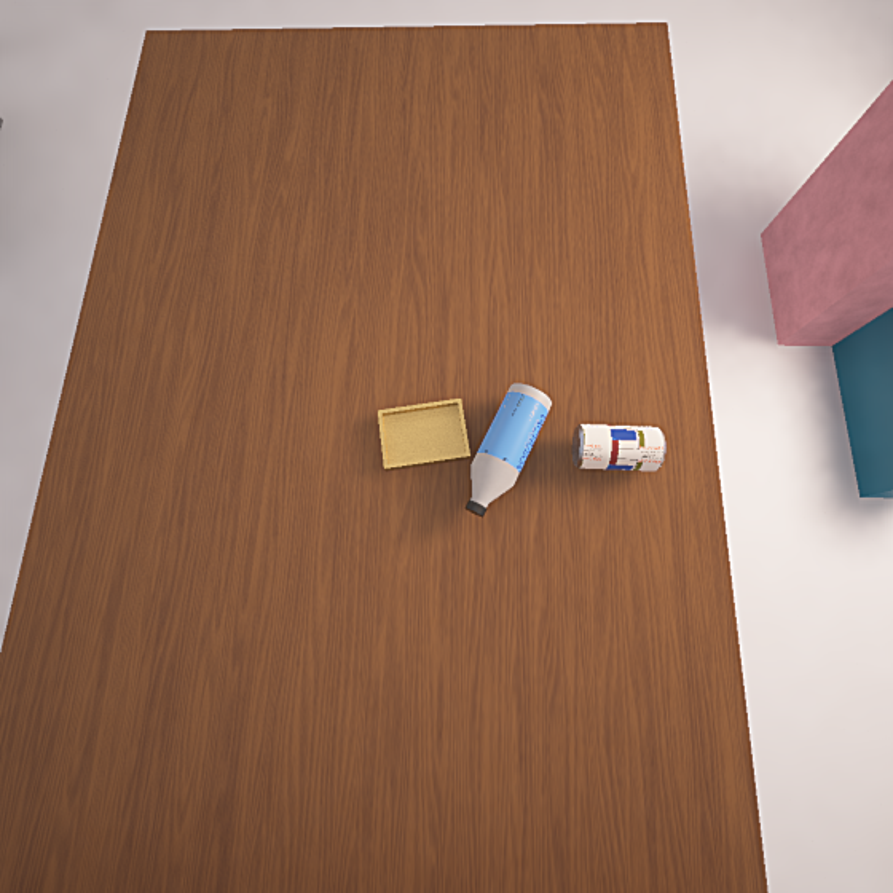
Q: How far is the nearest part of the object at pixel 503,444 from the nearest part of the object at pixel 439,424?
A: 1.2 centimetres
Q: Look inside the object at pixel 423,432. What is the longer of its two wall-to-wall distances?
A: 12.2 centimetres
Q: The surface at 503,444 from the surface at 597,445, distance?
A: 13.5 centimetres
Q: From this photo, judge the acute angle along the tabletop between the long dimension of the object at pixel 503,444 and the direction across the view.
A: 63°
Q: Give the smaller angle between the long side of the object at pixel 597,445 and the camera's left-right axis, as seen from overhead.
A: 3°
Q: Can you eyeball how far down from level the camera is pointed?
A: 75°
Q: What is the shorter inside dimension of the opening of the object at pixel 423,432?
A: 8.3 centimetres
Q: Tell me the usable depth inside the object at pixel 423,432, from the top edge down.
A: 1.3 centimetres
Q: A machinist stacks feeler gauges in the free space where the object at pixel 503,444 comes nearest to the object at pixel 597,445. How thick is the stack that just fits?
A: 4.7 centimetres
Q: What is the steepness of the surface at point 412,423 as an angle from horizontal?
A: 0°
